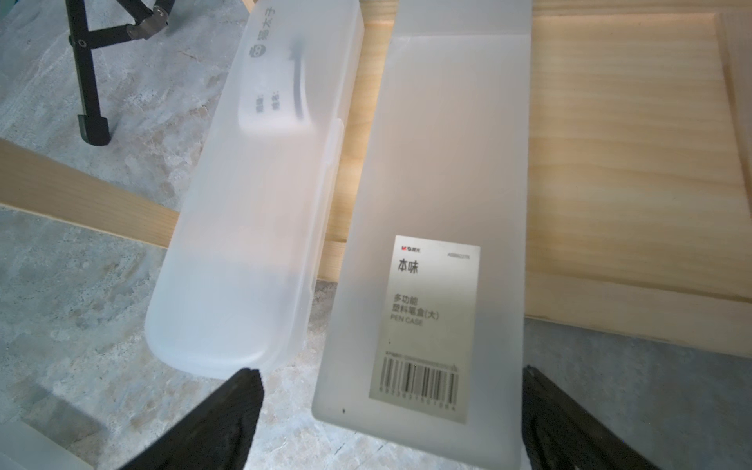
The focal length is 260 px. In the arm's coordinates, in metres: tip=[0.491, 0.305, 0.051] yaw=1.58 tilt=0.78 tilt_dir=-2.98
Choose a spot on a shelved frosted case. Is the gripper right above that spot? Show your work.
Shelved frosted case: at (421, 373)
Going straight down, the gripper lands at: (382, 383)
Error right in the image ≈ 0.014 m
Error up in the image ≈ 0.005 m
Image right, in the arm's axes = (cos(yaw), sin(yaw)) = (cos(1.58), sin(1.58)) = (-0.009, 1.000)
Image up, in the arm's axes = (-sin(yaw), cos(yaw)) = (-1.000, -0.009)
Move = error right · image right + error up · image up = 0.014 · (-0.009, 1.000) + 0.005 · (-1.000, -0.009) = (-0.005, 0.014) m
Target = tip + move = (0.491, 0.305) + (-0.005, 0.014) = (0.486, 0.319) m
Length of the move = √((-0.005)² + 0.014²) = 0.015 m
Lined up (within 0.02 m)? 0.015 < 0.02, so yes
